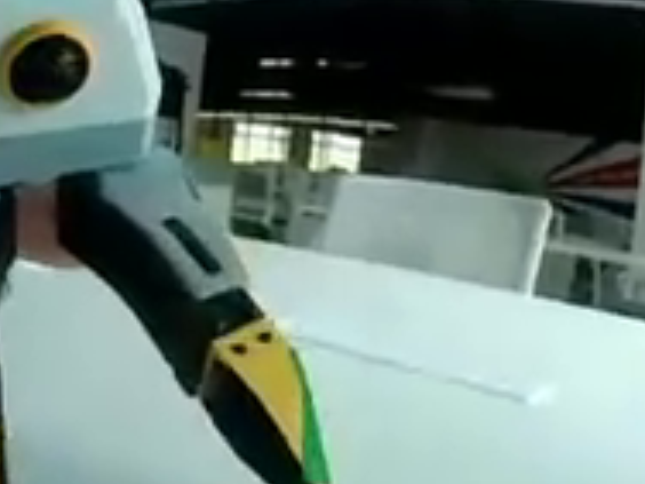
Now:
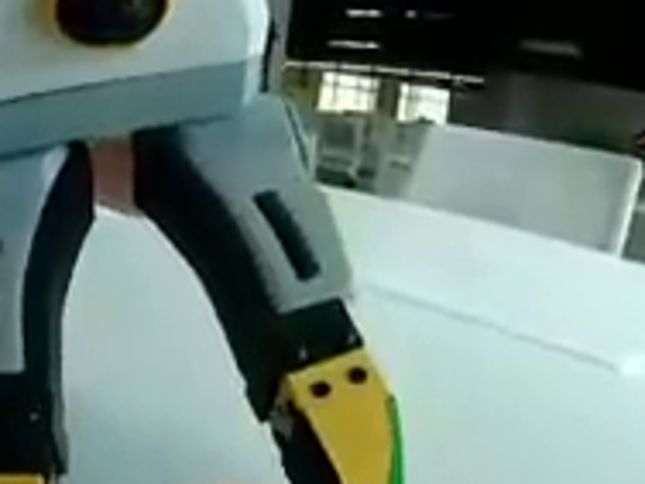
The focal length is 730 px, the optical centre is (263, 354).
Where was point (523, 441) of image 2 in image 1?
[443, 467]
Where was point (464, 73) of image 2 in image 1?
[376, 120]
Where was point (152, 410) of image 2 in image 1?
[102, 453]
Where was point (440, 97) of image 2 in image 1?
[352, 145]
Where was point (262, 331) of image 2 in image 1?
moved
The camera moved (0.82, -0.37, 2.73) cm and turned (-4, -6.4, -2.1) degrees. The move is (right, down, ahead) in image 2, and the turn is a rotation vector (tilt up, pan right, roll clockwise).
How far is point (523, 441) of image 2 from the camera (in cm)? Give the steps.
Match in image 1: (443, 467)
Lens distortion: too large to triangulate
Depth ≈ 29.9 cm
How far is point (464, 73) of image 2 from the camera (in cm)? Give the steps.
Match in image 1: (376, 120)
Lens distortion: too large to triangulate
Depth ≈ 528.7 cm
